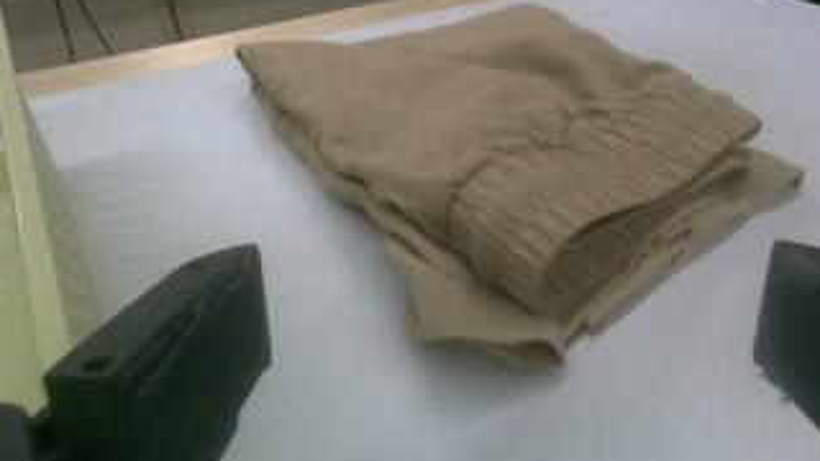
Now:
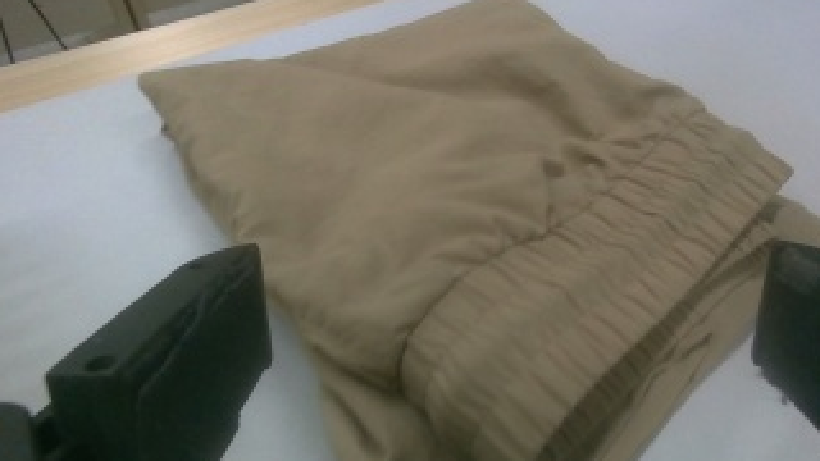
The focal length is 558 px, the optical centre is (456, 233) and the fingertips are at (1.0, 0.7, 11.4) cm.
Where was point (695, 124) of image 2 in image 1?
[682, 87]
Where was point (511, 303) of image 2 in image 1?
[533, 174]
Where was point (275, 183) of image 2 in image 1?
[349, 112]
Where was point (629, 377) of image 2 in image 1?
[622, 248]
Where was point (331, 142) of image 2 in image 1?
[390, 94]
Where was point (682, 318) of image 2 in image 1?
[667, 216]
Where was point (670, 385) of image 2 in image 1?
[656, 261]
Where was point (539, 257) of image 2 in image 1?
[554, 156]
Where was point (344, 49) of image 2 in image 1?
[397, 40]
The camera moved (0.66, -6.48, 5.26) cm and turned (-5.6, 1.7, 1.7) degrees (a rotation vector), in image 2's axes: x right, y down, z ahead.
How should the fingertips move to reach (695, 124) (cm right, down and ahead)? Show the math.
Same point in image 1: (682, 87)
Lens distortion: small
Corrected for the turn = (682, 87) rotated by (5.6, -1.7, -1.7) degrees = (664, 22)
Disparity in y = 22 - 124 = -102 px
Pixels from centre = 22 - 233 = -211 px
Depth = (focal length × move down - pixels from centre × move ahead) / disparity = (558 × (-6.48) - (-211) × 5.26) / (-102) = (-3615.84 - (-1109.86)) / (-102) = -2505.98 / (-102) = 24.6 cm
Right of the camera = (x - centre x) × depth / focal length = (695 - 456) × 24.6 / 558 = 10.5 cm
Down from the camera = (y - centre y) × depth / focal length = (124 - 233) × 24.6 / 558 = -4.8 cm
From the fingertips = (right, down, depth) - fingertips = (10.5, -4.8, 24.6) - (1.0, 0.7, 11.4) = (9.5, -5.5, 13.2) cm
Would the fingertips close on that exact spot? no
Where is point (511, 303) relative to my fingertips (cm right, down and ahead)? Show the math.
Same point in image 1: (533, 174)
Lens distortion: small
Corrected for the turn = (533, 174) rotated by (5.6, -1.7, -1.7) degrees = (515, 116)
Disparity in y = 116 - 303 = -187 px
Pixels from centre = 116 - 233 = -117 px
Depth = (focal length × move down - pixels from centre × move ahead) / disparity = (558 × (-6.48) - (-117) × 5.26) / (-187) = (-3615.84 - (-615.42)) / (-187) = -3000.42 / (-187) = 16.0 cm
Right of the camera = (x - centre x) × depth / focal length = (511 - 456) × 16.0 / 558 = 1.6 cm
Down from the camera = (y - centre y) × depth / focal length = (303 - 233) × 16.0 / 558 = 2.0 cm
From the fingertips = (right, down, depth) - fingertips = (1.6, 2.0, 16.0) - (1.0, 0.7, 11.4) = (0.6, 1.3, 4.6) cm
Would the fingertips close on that exact spot? no
